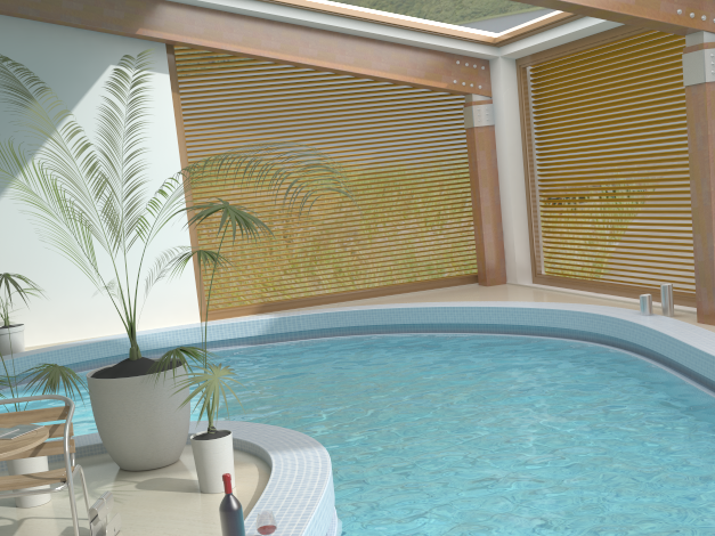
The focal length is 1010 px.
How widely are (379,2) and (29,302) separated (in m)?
10.1

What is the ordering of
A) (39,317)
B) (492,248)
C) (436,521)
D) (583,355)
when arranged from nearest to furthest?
(436,521), (583,355), (39,317), (492,248)

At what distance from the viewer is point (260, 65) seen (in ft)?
45.6

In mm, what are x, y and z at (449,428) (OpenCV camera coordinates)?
(707, 1230, 7750)

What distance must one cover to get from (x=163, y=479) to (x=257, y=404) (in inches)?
123

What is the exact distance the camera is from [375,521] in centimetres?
580

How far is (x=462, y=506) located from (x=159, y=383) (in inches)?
79.3

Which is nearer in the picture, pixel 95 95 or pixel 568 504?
pixel 568 504

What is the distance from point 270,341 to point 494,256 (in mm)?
3492

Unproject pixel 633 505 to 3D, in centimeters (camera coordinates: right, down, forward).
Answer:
(154, 133, 568)

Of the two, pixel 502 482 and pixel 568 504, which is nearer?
pixel 568 504

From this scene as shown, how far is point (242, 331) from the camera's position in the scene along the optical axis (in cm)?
1267

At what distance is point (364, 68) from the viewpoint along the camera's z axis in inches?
532

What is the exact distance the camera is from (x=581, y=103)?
12.8 m

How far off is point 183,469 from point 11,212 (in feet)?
23.9

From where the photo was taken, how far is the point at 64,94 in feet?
41.7

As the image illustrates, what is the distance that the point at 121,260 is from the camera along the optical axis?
13018 mm

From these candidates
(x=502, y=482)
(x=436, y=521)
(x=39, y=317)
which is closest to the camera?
(x=436, y=521)

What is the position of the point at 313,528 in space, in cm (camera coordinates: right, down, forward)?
(-22, 129, 495)

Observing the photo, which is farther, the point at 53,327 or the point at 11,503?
the point at 53,327

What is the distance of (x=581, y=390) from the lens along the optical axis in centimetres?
858

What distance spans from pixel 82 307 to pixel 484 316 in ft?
16.8

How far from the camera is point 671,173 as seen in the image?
11.3 m
